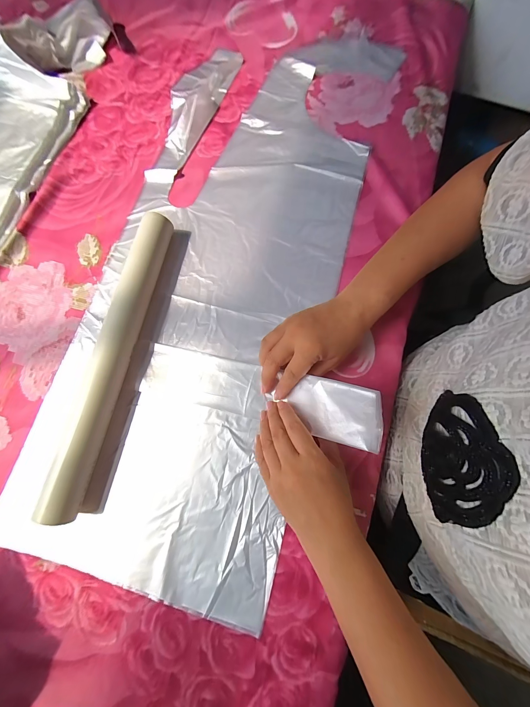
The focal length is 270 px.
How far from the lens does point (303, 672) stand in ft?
0.818

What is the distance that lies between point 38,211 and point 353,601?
22.86 inches

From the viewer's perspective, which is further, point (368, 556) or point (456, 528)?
point (368, 556)

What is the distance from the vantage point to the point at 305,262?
0.353 metres

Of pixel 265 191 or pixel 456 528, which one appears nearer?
pixel 456 528

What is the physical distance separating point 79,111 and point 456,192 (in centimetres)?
54.6

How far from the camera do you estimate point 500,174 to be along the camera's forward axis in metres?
0.237

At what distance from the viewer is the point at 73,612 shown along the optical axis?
266mm

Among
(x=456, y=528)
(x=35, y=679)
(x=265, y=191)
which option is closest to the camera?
(x=456, y=528)

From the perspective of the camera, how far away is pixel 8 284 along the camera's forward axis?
1.177ft

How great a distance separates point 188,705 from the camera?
247mm

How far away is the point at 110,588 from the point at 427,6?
90.0 centimetres

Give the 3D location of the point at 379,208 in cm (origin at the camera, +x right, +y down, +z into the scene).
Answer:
(15.2, -19.3, 35.8)

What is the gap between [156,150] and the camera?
40.4cm

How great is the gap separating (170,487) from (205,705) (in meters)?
0.188

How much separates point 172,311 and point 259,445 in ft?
0.647

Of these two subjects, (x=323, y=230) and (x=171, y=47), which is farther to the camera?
(x=171, y=47)

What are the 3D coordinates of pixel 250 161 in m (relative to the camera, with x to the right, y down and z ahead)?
(-0.022, -0.277, 0.390)

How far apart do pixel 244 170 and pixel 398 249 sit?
0.253 meters

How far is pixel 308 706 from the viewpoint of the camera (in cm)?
24.4

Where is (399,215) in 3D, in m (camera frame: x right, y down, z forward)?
(0.177, -0.182, 0.355)

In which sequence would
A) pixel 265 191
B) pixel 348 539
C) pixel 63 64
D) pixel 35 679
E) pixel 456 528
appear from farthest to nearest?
pixel 63 64 > pixel 265 191 > pixel 35 679 > pixel 348 539 > pixel 456 528

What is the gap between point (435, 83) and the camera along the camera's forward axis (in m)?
0.409
